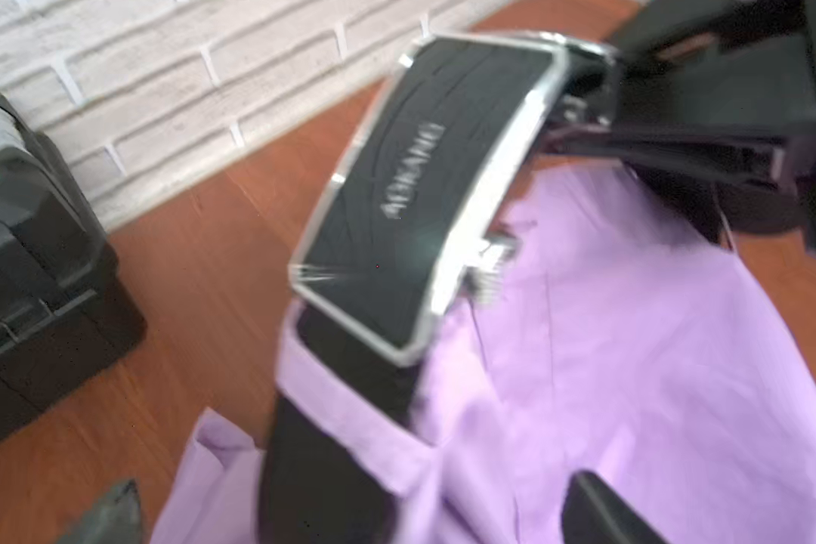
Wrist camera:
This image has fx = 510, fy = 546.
Along the direction of approach, how far does the belt at (415, 192) lie ahead of the tips? Report lengths in cm. Return JSON.
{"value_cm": 4.7}
What translation, sideways and vertical only, points the jaws at the belt at (415, 192)? Report lengths in cm. Return JSON. Count right and down as positive.
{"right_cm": 1.3, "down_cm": -3.6}
